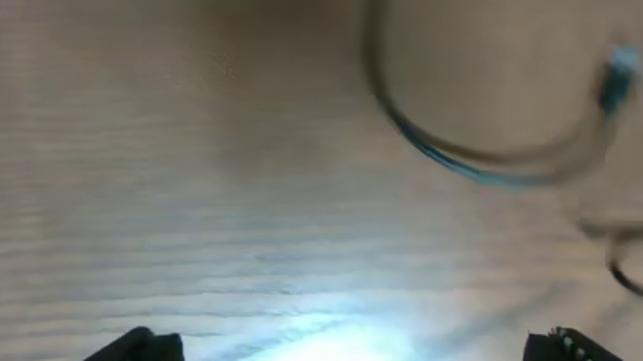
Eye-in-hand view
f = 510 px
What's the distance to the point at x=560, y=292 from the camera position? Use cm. 25.1 cm.
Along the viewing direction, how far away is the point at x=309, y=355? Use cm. 24.3 cm.
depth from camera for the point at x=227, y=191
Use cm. 23.9 cm.
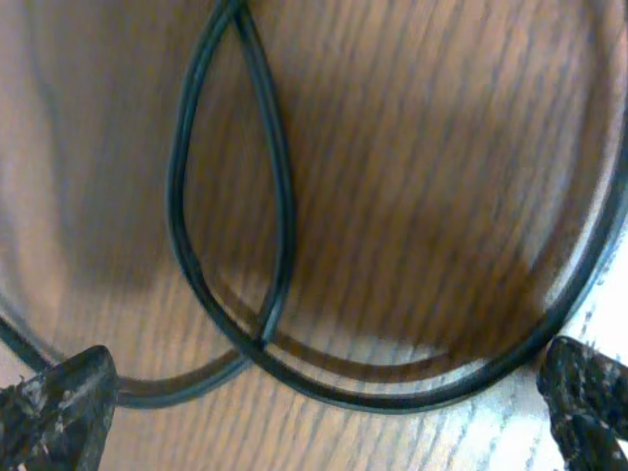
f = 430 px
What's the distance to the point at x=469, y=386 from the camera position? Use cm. 10.3 cm.
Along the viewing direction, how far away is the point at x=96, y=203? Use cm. 12.0 cm.
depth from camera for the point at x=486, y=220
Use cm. 9.4 cm.
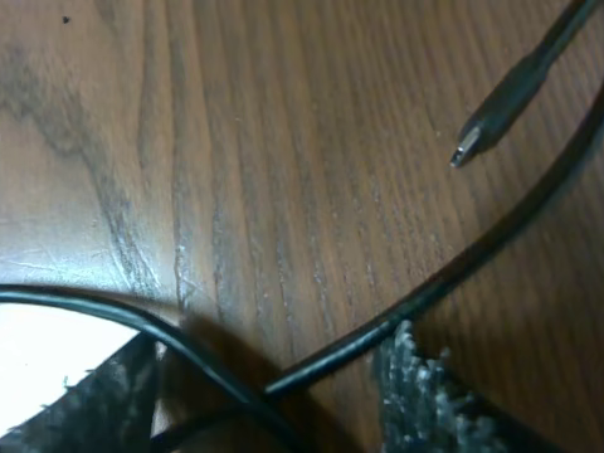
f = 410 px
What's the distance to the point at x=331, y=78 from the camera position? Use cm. 11.4 cm.
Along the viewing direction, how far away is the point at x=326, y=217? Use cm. 10.7 cm.
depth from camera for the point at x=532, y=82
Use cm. 11.5 cm.
